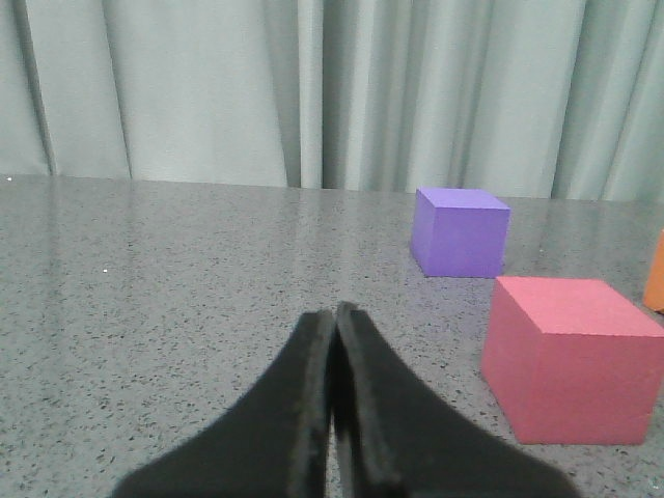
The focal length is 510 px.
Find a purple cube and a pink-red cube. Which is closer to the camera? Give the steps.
Purple cube: pixel (460, 223), depth ≈ 40.0 cm
Pink-red cube: pixel (573, 358), depth ≈ 22.4 cm
Compare the depths: 22.4 < 40.0
Answer: pink-red cube
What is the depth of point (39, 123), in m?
0.63
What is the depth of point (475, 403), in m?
0.26
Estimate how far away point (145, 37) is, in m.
0.60
